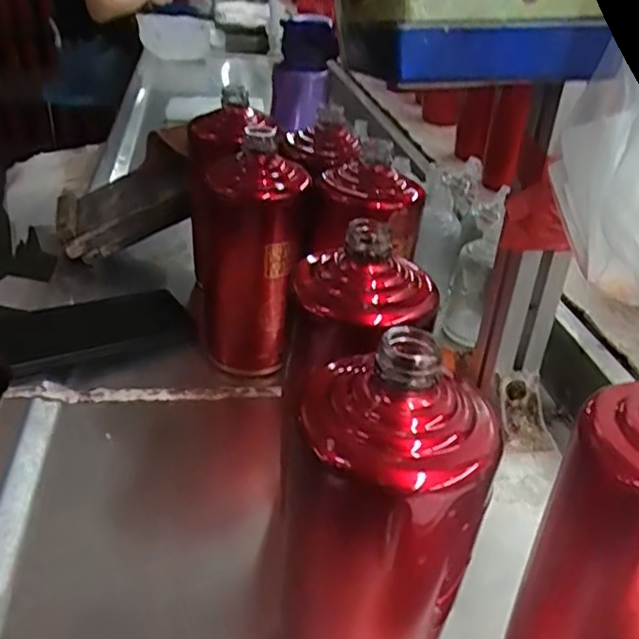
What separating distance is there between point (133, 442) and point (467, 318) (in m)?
0.35

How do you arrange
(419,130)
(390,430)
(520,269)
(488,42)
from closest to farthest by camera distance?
(390,430), (488,42), (520,269), (419,130)

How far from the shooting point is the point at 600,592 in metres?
0.28

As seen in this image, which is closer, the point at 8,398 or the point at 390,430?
the point at 390,430

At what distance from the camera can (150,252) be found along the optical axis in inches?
27.87

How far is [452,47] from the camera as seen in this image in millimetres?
351

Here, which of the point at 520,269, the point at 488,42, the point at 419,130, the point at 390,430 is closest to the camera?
the point at 390,430

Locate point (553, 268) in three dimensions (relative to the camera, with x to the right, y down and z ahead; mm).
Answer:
(175, -38, 481)

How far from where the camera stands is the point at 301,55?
868 millimetres

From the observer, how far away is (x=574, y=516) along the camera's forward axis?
0.28m

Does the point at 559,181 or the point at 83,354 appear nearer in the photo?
the point at 559,181

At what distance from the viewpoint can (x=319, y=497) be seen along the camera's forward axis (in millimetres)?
279

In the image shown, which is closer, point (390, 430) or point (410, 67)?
point (390, 430)

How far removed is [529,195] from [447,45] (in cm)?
13.7

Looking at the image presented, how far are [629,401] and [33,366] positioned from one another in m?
0.43

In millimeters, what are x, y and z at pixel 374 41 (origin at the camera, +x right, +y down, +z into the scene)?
(35, -175, 406)

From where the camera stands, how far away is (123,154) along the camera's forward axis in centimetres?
101.6

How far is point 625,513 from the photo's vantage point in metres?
0.26

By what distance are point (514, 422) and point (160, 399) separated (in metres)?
0.28

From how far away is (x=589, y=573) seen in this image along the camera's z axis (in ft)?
0.92

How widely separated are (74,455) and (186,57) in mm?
1734

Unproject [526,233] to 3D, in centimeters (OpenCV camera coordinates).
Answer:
(14.9, -6.2, 46.4)

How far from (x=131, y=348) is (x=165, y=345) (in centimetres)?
2.9
